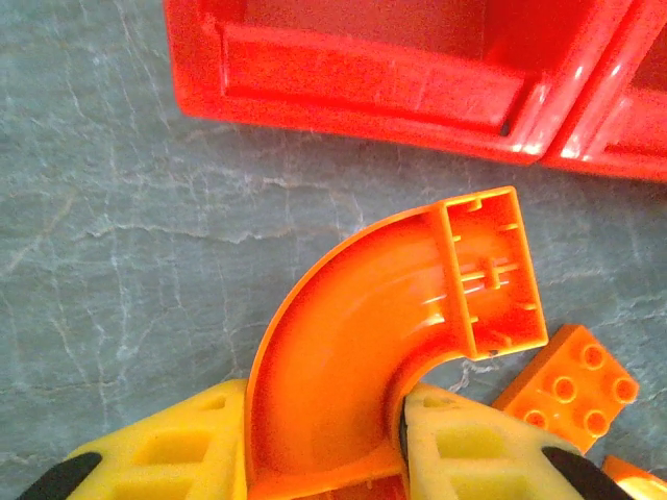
Ranking the curved orange brick @ <385, 301> and the red bins @ <353, 73> by depth, the farther comes out as the red bins.
Along the camera's viewing axis, the point at <409, 370> is 7.9 centimetres out.
The curved orange brick @ <385, 301> and the point at <215, 458> are 4.0 centimetres apart.
Ranking the point at <267, 373> and the point at <186, 38> by depth, the farther comes out as the point at <186, 38>.
Seen from the camera, the point at <232, 464> lies at a depth of 6.0 centimetres.
In this image, the depth of the point at <101, 194> is roughly 14.8 centimetres.
The Euclidean distance from the point at <186, 38> to the red bins @ <353, 73> measures 4.8 centimetres.
The vector from the point at <267, 373> to the point at <409, 370> has a length of 2.8 centimetres.
